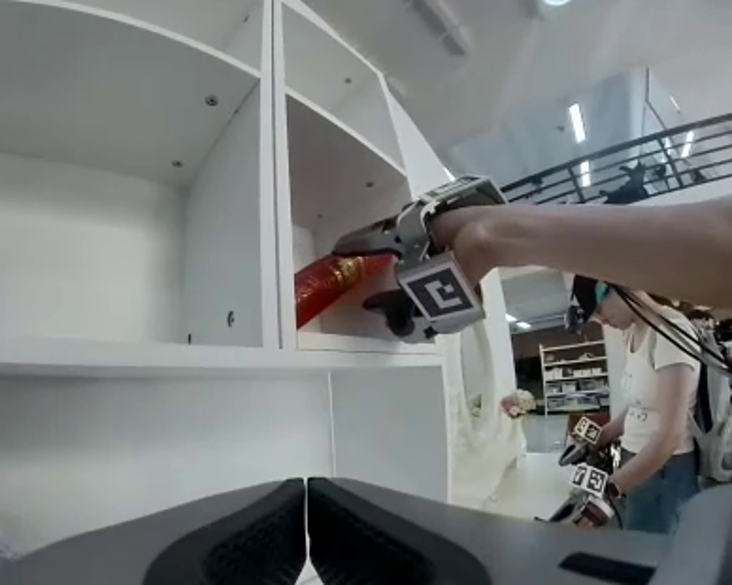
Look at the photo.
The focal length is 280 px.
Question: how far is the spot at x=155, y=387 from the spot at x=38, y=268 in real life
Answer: roughly 22.2 cm

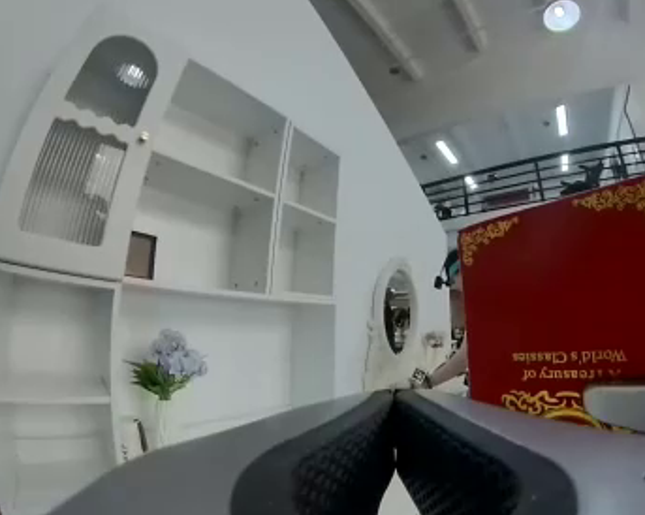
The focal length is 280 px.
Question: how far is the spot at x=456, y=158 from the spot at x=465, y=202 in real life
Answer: roughly 138.9 cm

